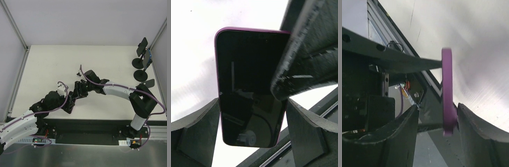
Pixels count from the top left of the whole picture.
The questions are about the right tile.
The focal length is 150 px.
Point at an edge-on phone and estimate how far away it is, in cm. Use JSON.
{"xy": [446, 87], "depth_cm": 11.6}
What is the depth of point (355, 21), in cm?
54.9
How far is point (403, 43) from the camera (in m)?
0.404
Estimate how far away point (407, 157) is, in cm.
9.7
